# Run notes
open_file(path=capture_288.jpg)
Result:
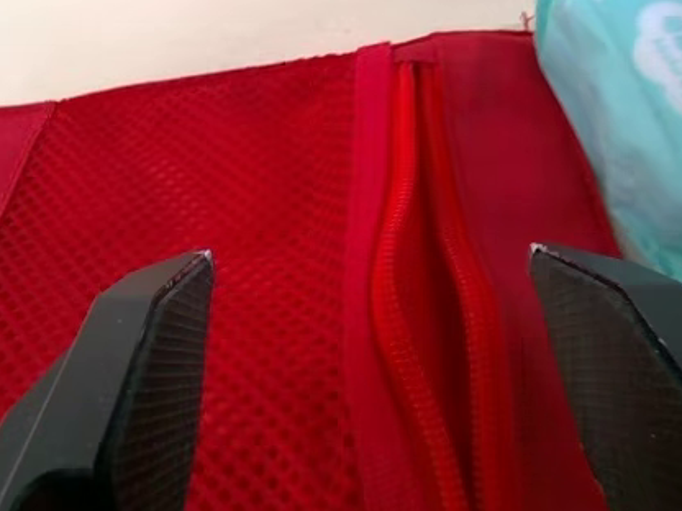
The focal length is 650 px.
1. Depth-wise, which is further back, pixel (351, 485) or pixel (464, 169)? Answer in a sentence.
Pixel (464, 169) is farther.
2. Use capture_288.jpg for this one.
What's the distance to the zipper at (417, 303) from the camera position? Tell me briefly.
Roughly 0.125 meters from the viewpoint.
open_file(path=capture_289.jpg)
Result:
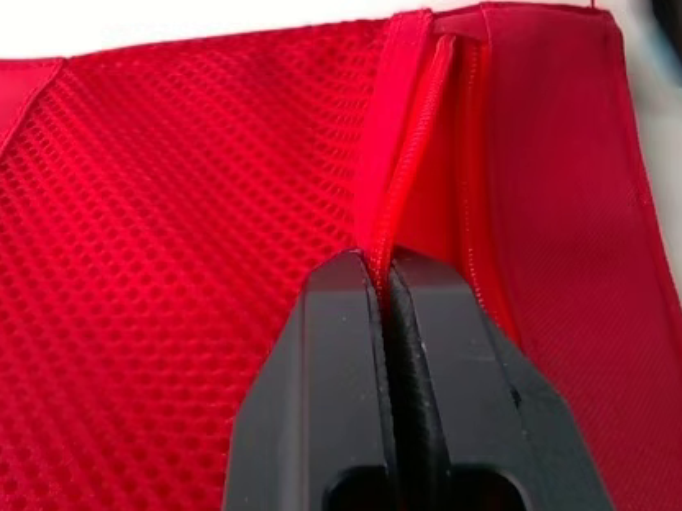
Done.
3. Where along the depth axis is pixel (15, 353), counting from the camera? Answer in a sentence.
The depth is 0.119 meters.
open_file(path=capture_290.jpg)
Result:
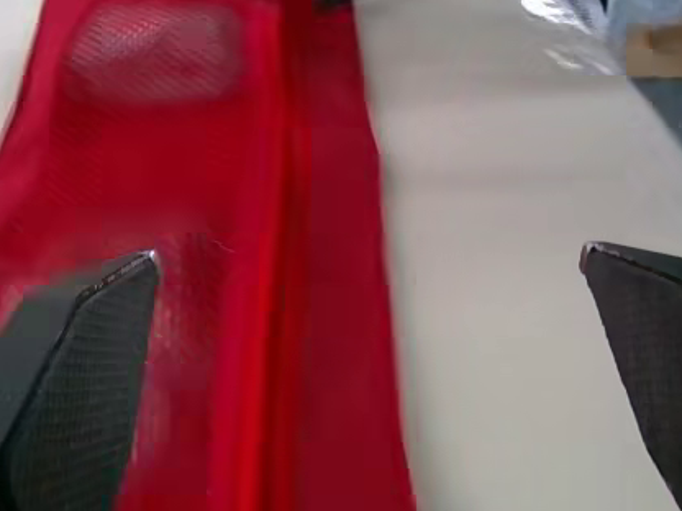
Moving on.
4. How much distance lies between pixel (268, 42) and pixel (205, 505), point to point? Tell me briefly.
Estimated: 0.207 meters.
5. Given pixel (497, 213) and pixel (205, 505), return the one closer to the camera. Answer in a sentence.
That would be pixel (205, 505).
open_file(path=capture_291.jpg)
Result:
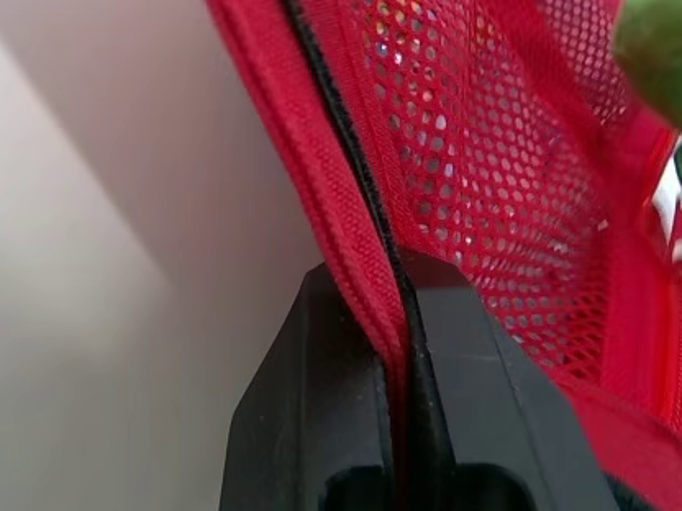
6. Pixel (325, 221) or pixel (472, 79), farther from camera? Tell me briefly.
pixel (472, 79)
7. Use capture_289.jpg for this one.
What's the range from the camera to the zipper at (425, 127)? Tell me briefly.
Roughly 0.118 meters from the viewpoint.
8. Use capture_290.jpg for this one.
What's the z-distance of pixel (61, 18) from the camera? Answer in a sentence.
It's roughly 0.334 meters from the lens.
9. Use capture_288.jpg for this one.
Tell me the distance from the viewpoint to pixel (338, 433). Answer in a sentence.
Its depth is about 0.114 meters.
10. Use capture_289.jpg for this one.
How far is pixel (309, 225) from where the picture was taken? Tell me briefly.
Looks like 0.121 meters.
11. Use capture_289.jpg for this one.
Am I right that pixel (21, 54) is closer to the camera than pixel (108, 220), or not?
nope
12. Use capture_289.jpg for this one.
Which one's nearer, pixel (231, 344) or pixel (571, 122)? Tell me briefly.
Pixel (231, 344).
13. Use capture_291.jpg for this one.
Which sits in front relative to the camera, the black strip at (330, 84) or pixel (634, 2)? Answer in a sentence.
It's the black strip at (330, 84).
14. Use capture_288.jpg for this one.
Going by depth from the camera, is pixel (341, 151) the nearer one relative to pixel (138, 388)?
nope
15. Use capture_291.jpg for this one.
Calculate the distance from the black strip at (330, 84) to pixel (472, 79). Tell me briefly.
Looks like 0.079 meters.
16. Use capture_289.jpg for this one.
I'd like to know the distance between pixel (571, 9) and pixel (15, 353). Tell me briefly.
About 0.141 meters.
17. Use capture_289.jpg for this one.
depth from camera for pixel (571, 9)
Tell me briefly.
Estimated at 0.148 meters.
